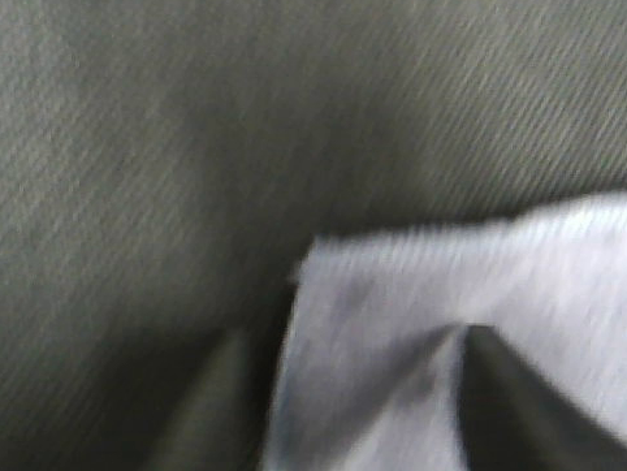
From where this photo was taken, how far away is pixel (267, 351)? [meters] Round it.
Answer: 0.13 meters
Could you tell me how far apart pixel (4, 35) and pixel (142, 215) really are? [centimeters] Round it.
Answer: 4 centimeters
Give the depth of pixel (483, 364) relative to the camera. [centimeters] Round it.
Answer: 11 centimeters
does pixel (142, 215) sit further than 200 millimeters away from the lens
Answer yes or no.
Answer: No
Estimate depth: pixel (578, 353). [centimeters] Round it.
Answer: 14 centimeters
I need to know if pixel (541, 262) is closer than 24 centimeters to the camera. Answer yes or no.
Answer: Yes
